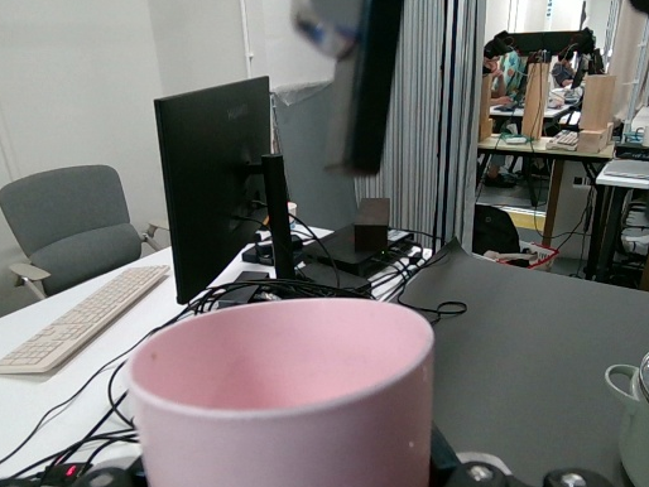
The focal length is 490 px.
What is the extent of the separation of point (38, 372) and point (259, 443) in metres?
0.952

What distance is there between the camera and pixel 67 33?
7.092 feet

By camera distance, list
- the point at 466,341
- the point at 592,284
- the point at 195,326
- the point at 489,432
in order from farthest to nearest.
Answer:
the point at 592,284, the point at 466,341, the point at 489,432, the point at 195,326

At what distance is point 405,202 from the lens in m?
1.441

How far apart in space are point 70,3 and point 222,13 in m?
0.647

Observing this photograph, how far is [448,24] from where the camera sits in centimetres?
110.2

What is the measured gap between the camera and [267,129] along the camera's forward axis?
1.132 m

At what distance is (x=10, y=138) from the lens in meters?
2.040

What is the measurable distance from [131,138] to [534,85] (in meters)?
2.116

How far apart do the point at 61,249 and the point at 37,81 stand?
771 mm

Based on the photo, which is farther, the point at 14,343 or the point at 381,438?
the point at 14,343

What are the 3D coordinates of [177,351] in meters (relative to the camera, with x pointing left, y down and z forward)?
(0.039, 0.028, 0.129)

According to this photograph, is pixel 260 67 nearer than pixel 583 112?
Yes

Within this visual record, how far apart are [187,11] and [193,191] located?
187.9cm

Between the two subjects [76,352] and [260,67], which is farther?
[260,67]

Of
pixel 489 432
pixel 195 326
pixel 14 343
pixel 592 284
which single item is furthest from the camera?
pixel 592 284

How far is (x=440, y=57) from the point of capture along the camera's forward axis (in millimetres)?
1157

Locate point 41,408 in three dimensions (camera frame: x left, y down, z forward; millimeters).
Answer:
(462, 269, 797)

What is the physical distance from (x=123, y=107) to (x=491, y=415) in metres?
2.302

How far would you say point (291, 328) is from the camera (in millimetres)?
147

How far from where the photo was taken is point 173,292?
117.3 centimetres

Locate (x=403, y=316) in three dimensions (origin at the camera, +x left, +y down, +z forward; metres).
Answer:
(-0.021, 0.020, 0.131)

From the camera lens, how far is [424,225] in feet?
4.730
